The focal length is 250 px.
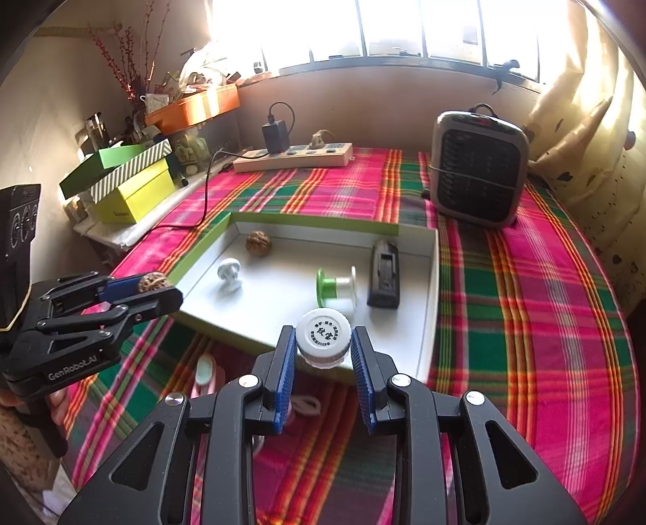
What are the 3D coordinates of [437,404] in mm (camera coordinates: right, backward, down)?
(39, -68, 45)

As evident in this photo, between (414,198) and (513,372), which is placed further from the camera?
(414,198)

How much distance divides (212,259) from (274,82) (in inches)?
21.26

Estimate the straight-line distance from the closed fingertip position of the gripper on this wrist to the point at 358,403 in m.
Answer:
0.062

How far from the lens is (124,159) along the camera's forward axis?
0.374 metres

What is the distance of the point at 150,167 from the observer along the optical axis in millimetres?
427

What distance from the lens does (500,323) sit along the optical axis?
169mm

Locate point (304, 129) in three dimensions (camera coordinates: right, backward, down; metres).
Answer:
(-0.044, -0.579, -0.372)

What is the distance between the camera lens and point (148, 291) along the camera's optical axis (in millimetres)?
137

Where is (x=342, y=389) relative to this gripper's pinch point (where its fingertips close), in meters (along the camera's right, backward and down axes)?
(0.014, -0.030, 0.046)

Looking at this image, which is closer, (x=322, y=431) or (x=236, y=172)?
(x=322, y=431)

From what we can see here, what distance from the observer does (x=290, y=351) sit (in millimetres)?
98

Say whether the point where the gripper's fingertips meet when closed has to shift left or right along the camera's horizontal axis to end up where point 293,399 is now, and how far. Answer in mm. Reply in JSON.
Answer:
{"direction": "left", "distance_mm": 19}

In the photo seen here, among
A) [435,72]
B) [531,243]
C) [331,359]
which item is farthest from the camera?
[435,72]

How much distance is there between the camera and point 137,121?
1.809 feet

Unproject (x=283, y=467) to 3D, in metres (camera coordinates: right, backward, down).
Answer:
(-0.025, -0.123, 0.127)

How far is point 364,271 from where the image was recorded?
0.762 feet

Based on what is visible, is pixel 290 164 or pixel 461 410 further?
pixel 290 164

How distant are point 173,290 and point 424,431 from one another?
163mm

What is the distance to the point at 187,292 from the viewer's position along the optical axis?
24.0 cm

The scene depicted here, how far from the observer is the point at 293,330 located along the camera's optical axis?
0.116 metres

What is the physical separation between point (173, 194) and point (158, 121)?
0.812 feet

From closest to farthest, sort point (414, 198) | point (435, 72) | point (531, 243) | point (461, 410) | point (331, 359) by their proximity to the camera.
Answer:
point (461, 410) < point (331, 359) < point (531, 243) < point (414, 198) < point (435, 72)

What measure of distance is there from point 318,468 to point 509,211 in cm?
30.4

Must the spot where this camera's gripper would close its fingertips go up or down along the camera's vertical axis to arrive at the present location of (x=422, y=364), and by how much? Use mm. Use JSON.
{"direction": "down", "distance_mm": 23}

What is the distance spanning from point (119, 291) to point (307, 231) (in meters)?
0.195

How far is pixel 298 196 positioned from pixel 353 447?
32.6cm
